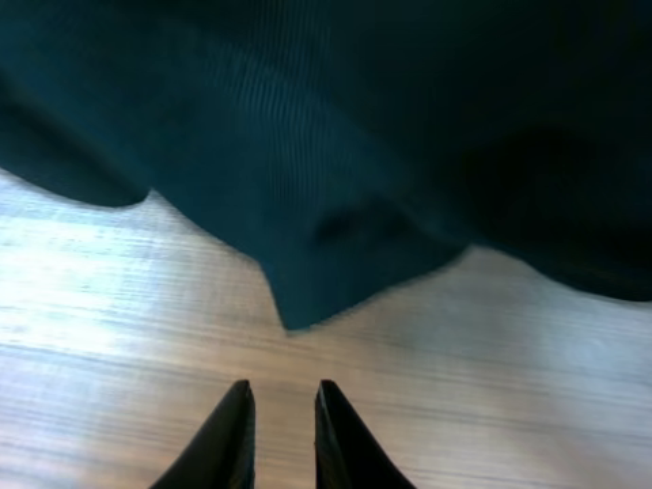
<question>Measure the sideways offset of the cloth @ (371, 135) from the jaws. (Unit: millimetres)</question>
<answer>right by 30</answer>
<question>Which way in the onboard image, up or down, gets the tool pointing at the cloth @ (371, 135)?</question>
<answer>up</answer>
<question>the depth at the cloth @ (371, 135)? (Unit: millimetres) Just the number.</question>
<answer>153</answer>
